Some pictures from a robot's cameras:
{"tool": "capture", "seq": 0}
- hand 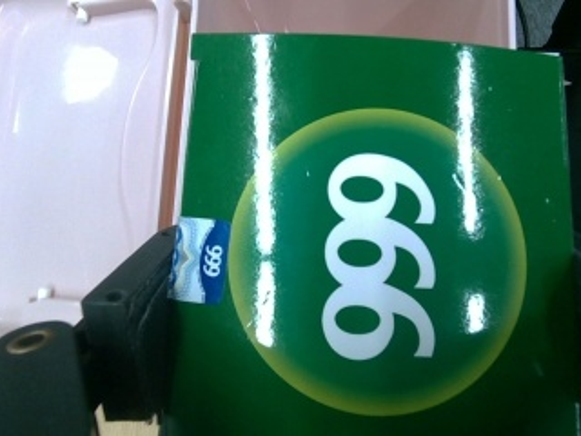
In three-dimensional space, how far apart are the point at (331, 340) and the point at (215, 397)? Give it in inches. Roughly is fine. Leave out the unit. 1
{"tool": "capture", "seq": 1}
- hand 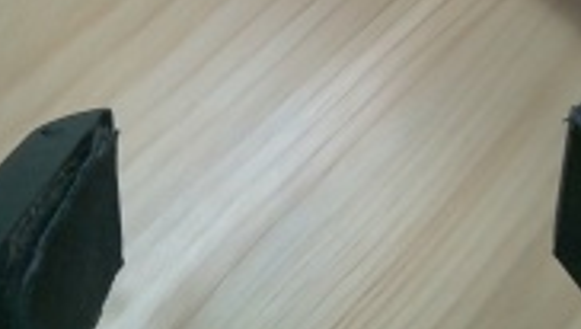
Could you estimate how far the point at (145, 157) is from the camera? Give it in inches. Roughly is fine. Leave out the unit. 7
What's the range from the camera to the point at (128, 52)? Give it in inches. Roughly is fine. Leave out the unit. 7
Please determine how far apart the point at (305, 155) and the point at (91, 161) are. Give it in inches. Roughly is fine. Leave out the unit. 4
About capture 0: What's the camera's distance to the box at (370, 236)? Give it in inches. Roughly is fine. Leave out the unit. 3
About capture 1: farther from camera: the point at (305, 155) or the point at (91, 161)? point at (305, 155)
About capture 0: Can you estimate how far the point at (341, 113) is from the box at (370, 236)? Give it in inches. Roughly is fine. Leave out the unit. 1
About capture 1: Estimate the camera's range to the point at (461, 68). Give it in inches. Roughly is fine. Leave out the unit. 8
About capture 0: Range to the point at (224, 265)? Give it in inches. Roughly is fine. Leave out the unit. 3
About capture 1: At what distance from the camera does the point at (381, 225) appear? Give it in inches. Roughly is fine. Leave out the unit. 7
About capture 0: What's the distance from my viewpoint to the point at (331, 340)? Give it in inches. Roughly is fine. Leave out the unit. 3
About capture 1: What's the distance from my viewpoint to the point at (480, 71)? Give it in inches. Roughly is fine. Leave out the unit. 8
